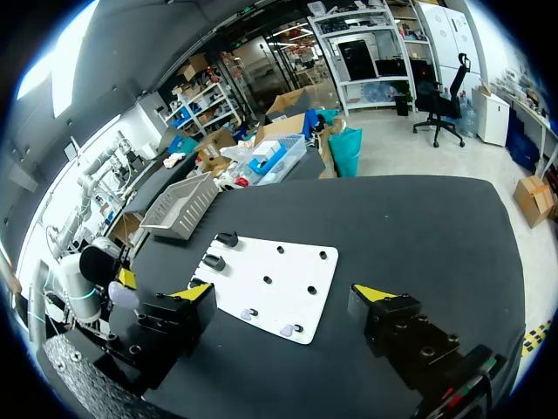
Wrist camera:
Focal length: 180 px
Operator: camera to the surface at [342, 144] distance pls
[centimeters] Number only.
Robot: 119.5
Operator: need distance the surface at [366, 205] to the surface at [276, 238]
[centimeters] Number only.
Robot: 18.9
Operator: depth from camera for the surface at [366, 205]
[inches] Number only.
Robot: 12.9
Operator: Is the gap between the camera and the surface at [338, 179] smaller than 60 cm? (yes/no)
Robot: yes
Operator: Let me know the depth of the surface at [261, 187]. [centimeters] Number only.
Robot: 51.9
